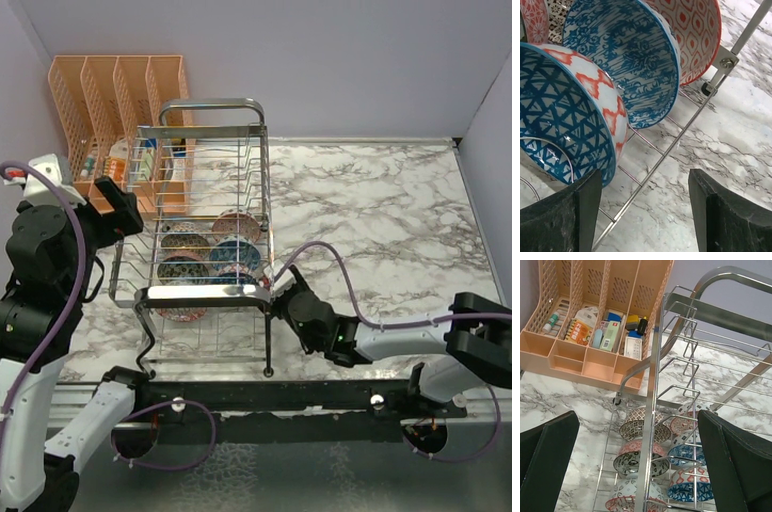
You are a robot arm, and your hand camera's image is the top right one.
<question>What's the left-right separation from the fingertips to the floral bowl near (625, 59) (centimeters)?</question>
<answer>left: 2.3 centimeters</answer>
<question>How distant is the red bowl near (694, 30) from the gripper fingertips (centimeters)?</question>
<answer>19.3 centimeters</answer>
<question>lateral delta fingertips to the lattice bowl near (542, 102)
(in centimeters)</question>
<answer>left: 8.9 centimeters</answer>
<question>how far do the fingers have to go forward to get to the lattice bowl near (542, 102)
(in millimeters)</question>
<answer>75 millimeters</answer>
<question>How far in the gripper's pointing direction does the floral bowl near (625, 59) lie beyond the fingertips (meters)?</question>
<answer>0.144 meters</answer>
